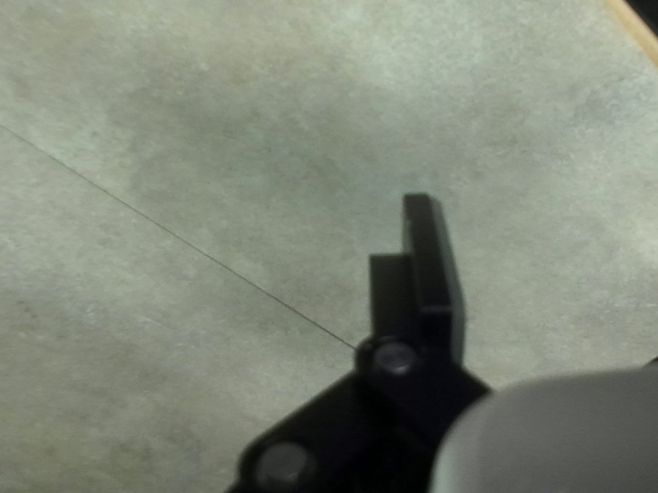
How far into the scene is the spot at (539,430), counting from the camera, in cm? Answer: Estimated at 7.6 cm.
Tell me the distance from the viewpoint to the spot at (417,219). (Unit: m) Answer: That's 0.132 m.
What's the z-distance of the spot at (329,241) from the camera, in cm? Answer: The depth is 27.7 cm.
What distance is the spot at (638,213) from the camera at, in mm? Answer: Approximately 263 mm.
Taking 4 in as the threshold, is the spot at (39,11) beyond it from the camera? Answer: yep
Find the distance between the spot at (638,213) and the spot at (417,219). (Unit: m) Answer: Looks like 0.165 m.
